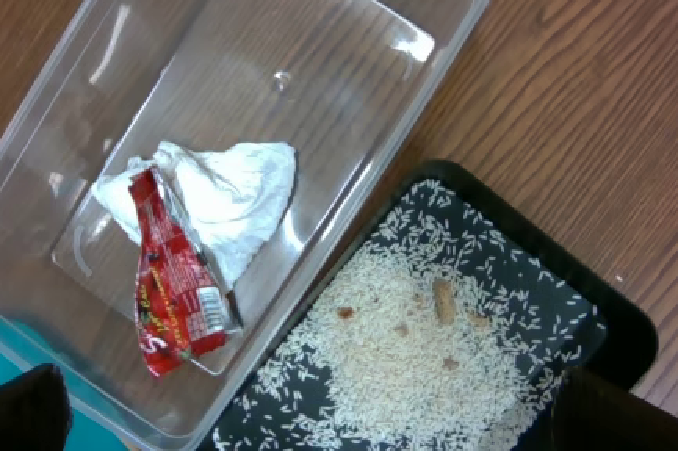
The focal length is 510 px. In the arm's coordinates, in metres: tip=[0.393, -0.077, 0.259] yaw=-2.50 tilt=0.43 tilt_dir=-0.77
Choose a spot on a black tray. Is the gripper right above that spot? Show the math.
Black tray: pixel (620, 359)
Where the gripper would land: (338, 256)
Offset right in the picture ≈ 0.181 m
Offset up in the picture ≈ -0.062 m
Picture right, in the arm's axes = (cos(yaw), sin(yaw)) = (cos(-2.50), sin(-2.50)) = (-0.801, -0.598)
Picture up, in the arm's axes = (-sin(yaw), cos(yaw)) = (0.598, -0.801)
Move = offset right × picture right + offset up × picture up = 0.181 × (-0.801, -0.598) + (-0.062) × (0.598, -0.801) = (-0.182, -0.059) m
Goal = tip + move = (0.393, -0.077) + (-0.182, -0.059) = (0.211, -0.136) m
Length of the move = √((-0.182)² + (-0.059)²) = 0.191 m
Lined up (within 0.02 m)? 0.191 ≥ 0.02, so no
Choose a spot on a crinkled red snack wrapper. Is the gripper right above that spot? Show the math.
Crinkled red snack wrapper: pixel (182, 309)
Where the gripper would land: (338, 256)
Offset right in the picture ≈ -0.104 m
Offset up in the picture ≈ -0.035 m
Picture right, in the arm's axes = (cos(yaw), sin(yaw)) = (cos(-2.50), sin(-2.50)) = (-0.801, -0.598)
Picture up, in the arm's axes = (-sin(yaw), cos(yaw)) = (0.598, -0.801)
Move = offset right × picture right + offset up × picture up = -0.104 × (-0.801, -0.598) + (-0.035) × (0.598, -0.801) = (0.062, 0.090) m
Goal = tip + move = (0.393, -0.077) + (0.062, 0.090) = (0.455, 0.013) m
Length of the move = √(0.062² + 0.090²) = 0.109 m
Lined up (within 0.02 m)? 0.109 ≥ 0.02, so no
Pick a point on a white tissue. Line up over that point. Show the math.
White tissue: pixel (235, 184)
Where the gripper would land: (338, 256)
Offset right in the picture ≈ -0.070 m
Offset up in the picture ≈ 0.050 m
Picture right, in the arm's axes = (cos(yaw), sin(yaw)) = (cos(-2.50), sin(-2.50)) = (-0.801, -0.598)
Picture up, in the arm's axes = (-sin(yaw), cos(yaw)) = (0.598, -0.801)
Move = offset right × picture right + offset up × picture up = -0.070 × (-0.801, -0.598) + 0.050 × (0.598, -0.801) = (0.086, 0.002) m
Goal = tip + move = (0.393, -0.077) + (0.086, 0.002) = (0.479, -0.075) m
Length of the move = √(0.086² + 0.002²) = 0.086 m
Lined up before the move (within 0.02 m)? 0.086 ≥ 0.02, so no
